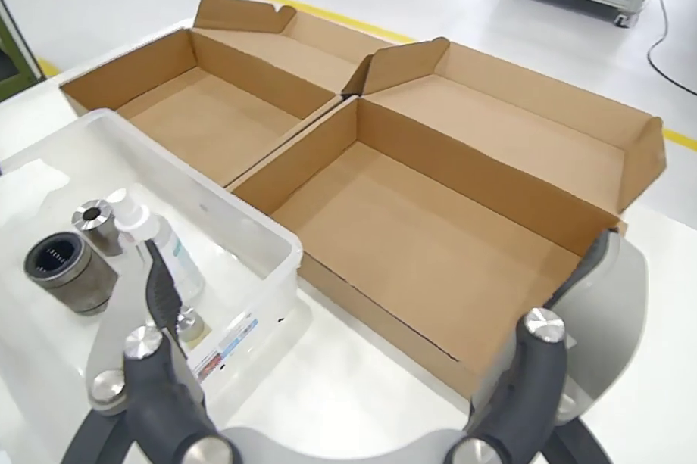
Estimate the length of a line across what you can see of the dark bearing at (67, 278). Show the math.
True size ~ 5.0 cm
Edges: (54, 296), (91, 247)
Size in pixels = sqrt((91 - 54)**2 + (296 - 247)**2) = 61 px
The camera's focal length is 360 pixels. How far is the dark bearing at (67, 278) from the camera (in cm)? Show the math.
Depth = focal length * true size / size in pixels = 360 * 5.0 / 61 = 29.5 cm
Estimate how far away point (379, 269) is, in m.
0.375
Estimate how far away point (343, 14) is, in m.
2.203
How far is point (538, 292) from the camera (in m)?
0.360
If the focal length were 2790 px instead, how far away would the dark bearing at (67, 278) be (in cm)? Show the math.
Depth = focal length * true size / size in pixels = 2790 * 5.0 / 61 = 228.7 cm
